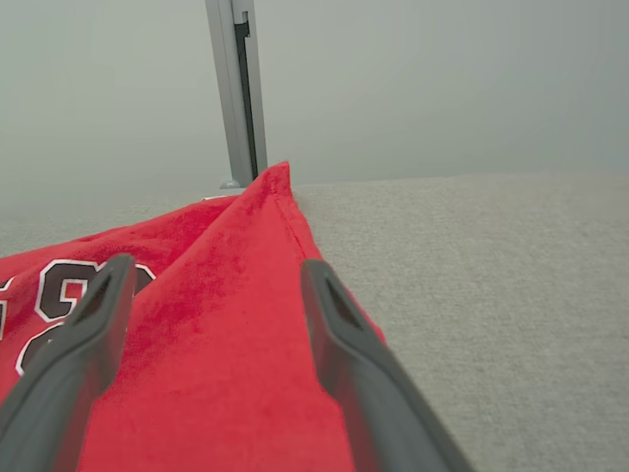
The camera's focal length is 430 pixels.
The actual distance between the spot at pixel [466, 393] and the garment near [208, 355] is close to 0.127 m.
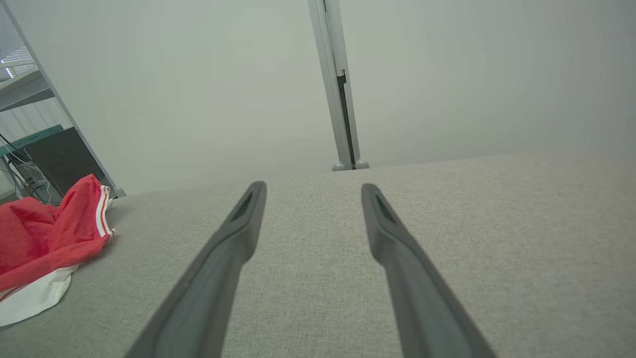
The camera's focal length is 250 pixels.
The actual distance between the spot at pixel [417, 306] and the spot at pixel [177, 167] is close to 0.975 m.
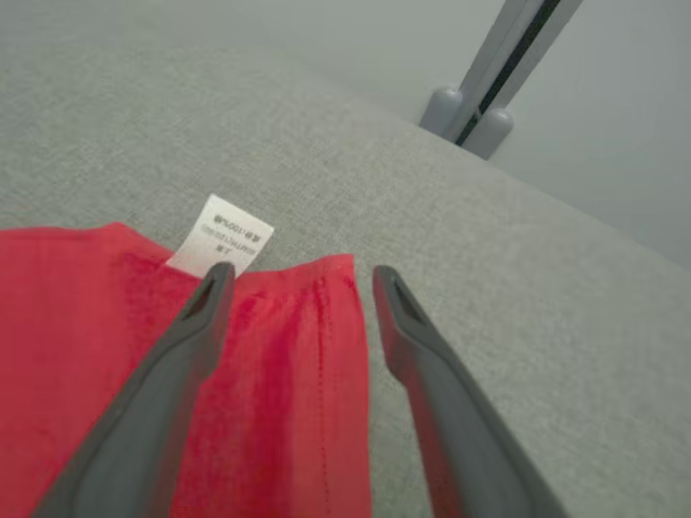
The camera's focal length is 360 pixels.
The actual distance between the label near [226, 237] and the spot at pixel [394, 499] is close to 0.120 m.
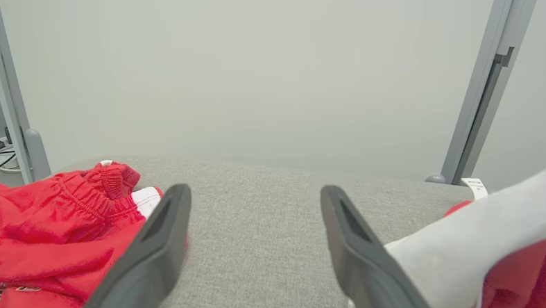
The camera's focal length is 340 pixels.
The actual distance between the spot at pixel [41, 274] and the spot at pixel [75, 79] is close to 0.664 m.
